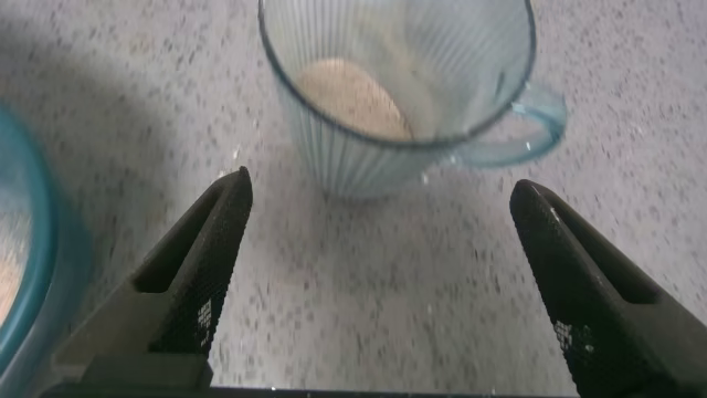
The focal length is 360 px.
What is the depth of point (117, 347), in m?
0.07
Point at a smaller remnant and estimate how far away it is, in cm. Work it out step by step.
Location: (354, 97)
Opposite edges: (308, 67), (410, 135)
Span in the image = sqrt((410 - 308)^2 + (135 - 67)^2) = 123 px
Actual span: about 7.2 cm
Depth = focal length * actual span / span in the image = 360 * 7.2 / 123 = 21.1 cm
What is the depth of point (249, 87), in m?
0.21
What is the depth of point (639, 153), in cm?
23.0
